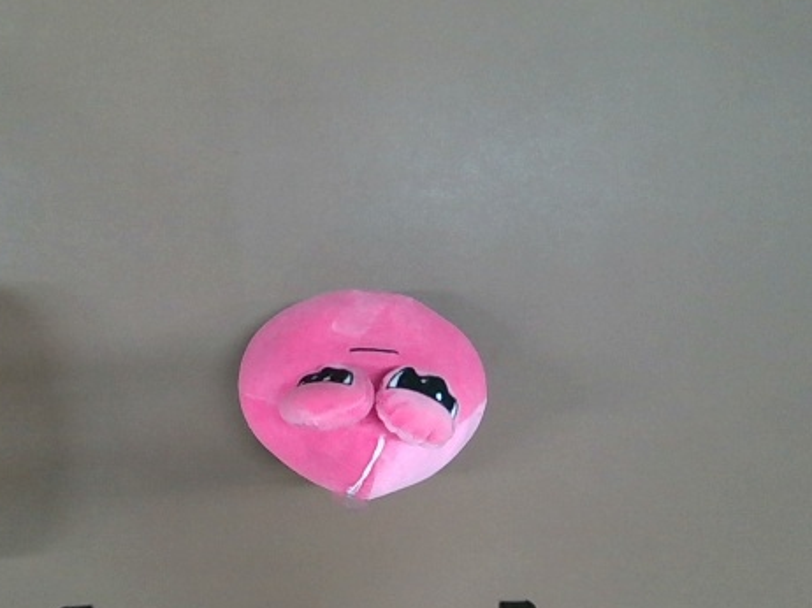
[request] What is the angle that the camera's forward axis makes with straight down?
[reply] 6 degrees
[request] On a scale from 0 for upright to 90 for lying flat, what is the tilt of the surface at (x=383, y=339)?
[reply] 46 degrees
